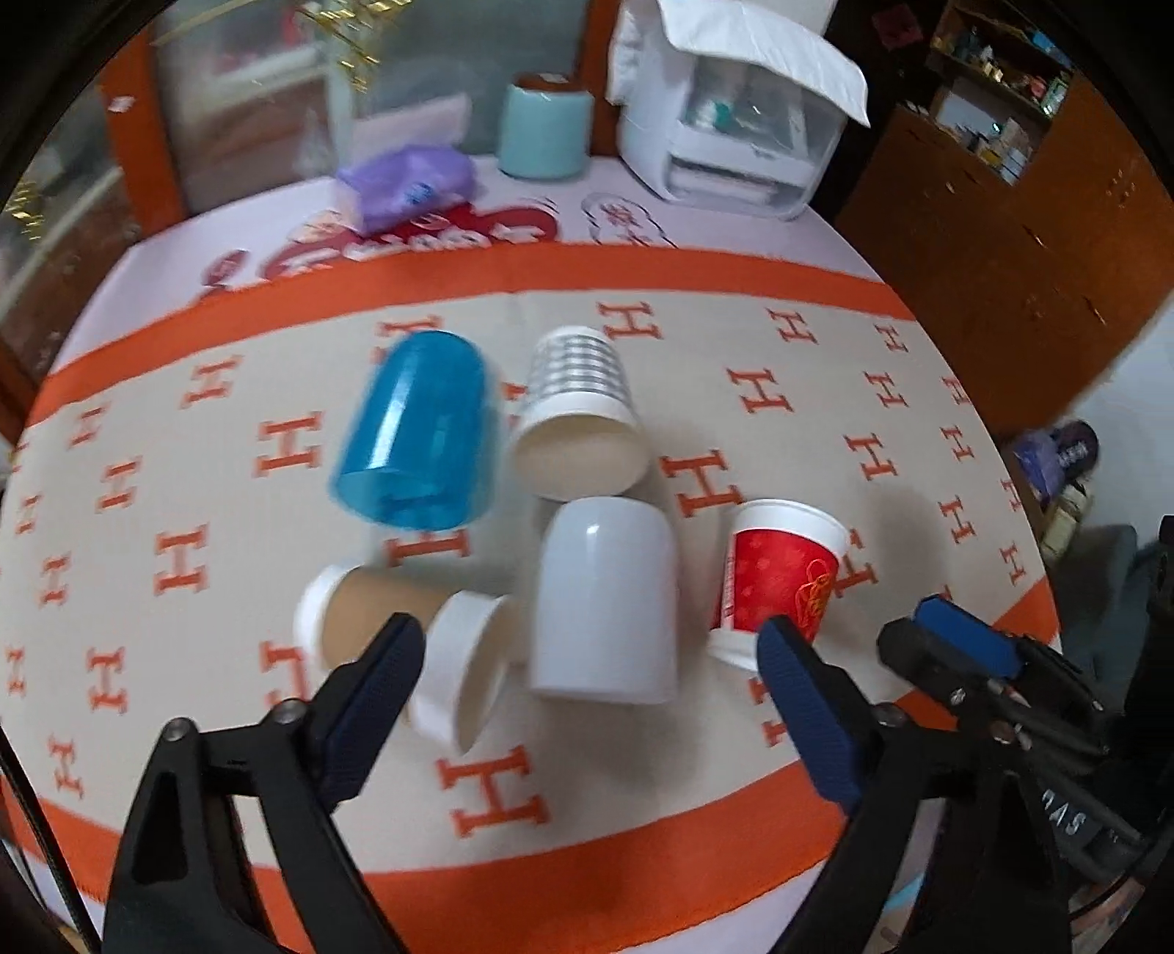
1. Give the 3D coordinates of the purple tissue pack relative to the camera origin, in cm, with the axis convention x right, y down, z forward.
(-17.4, -30.5, 33.5)
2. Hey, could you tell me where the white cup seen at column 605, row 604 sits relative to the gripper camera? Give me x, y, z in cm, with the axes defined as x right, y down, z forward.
(0.9, 4.3, 18.0)
